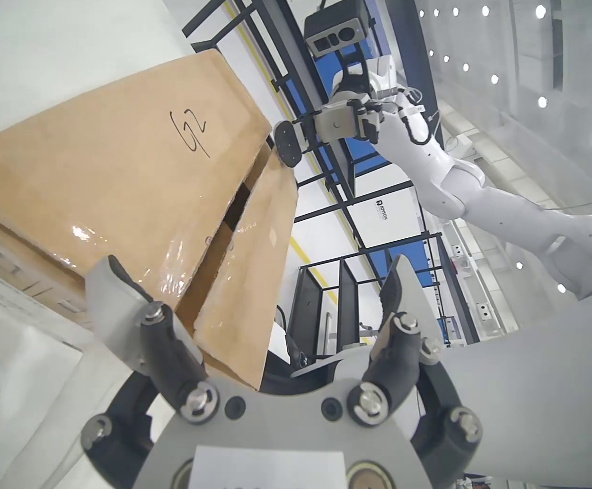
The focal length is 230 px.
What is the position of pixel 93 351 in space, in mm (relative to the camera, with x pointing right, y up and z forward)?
(-212, -112, 214)

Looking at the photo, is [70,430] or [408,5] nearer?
[70,430]

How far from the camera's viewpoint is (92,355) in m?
0.21

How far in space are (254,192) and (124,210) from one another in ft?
0.50

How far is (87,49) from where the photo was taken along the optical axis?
270 mm

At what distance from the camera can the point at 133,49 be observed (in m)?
0.34

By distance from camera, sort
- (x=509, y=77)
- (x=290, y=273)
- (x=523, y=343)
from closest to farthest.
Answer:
(x=523, y=343) < (x=290, y=273) < (x=509, y=77)

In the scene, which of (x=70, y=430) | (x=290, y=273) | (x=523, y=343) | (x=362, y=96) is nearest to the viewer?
(x=70, y=430)

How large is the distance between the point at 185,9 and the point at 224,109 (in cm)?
220.4

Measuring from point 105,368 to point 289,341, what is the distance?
32.85 inches

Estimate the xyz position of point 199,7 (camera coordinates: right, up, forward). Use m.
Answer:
(-0.786, 1.955, 1.716)

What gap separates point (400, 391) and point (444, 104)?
6291 millimetres

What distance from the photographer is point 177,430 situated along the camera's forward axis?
5.1 centimetres

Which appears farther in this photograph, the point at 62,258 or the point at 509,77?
the point at 509,77

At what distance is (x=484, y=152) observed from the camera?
4.15 meters

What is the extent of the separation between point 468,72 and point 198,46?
5346 millimetres

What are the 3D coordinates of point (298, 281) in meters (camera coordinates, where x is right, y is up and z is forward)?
(0.023, -0.315, 1.925)

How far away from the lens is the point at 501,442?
298 millimetres

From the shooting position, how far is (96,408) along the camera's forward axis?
204 millimetres

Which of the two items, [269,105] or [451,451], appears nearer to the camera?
[451,451]

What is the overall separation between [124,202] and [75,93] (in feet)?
0.88

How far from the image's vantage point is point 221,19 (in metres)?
1.96

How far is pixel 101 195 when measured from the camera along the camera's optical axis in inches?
4.57
